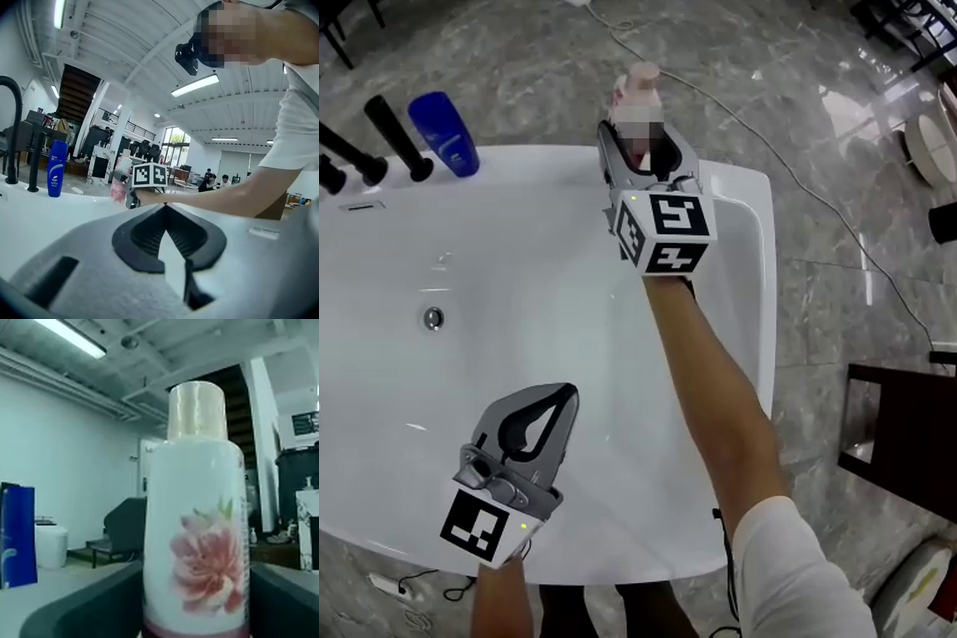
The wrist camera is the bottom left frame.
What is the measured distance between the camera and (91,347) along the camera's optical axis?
91.61 inches

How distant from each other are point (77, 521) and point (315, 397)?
299.25 inches

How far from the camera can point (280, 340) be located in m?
2.08

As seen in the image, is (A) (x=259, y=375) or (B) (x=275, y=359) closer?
(A) (x=259, y=375)

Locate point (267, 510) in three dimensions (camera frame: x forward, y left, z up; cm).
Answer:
(224.2, -120.5, -37.5)

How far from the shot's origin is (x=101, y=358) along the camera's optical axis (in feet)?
9.65

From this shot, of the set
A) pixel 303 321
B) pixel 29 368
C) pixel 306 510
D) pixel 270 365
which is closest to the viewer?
pixel 306 510

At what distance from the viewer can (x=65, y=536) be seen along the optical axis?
2.79 m

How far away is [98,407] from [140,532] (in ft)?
9.74

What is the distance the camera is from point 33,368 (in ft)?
8.73

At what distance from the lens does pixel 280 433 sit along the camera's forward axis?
3323 mm

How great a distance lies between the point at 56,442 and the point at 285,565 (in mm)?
3574

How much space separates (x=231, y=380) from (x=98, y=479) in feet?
9.59

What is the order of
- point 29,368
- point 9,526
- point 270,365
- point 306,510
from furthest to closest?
point 270,365
point 29,368
point 306,510
point 9,526

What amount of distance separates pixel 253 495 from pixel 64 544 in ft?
8.37

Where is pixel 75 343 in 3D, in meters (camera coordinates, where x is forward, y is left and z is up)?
(2.231, 1.017, 1.529)

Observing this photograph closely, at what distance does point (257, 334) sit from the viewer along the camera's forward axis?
225.7 centimetres

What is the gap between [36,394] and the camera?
10.298ft

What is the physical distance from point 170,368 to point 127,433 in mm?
1959

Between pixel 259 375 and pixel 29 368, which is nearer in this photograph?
pixel 29 368

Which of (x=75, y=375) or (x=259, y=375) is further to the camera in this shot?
(x=75, y=375)

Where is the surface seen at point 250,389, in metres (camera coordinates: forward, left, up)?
(2.571, -1.183, 1.197)

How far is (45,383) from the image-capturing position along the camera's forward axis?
3.09m
